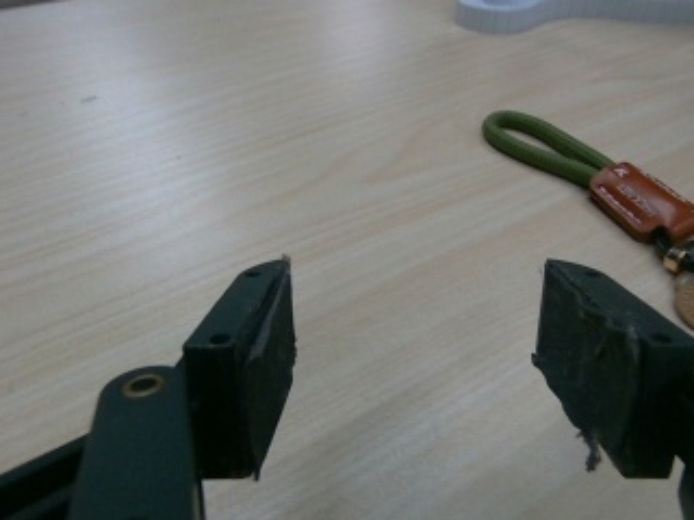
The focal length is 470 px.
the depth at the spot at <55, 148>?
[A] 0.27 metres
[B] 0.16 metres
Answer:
[A]
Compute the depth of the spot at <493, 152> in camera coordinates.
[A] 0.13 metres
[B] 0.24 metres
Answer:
[B]
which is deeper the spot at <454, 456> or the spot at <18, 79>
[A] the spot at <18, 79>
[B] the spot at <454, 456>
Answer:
[A]
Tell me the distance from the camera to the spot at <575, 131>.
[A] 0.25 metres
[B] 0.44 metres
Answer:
[A]
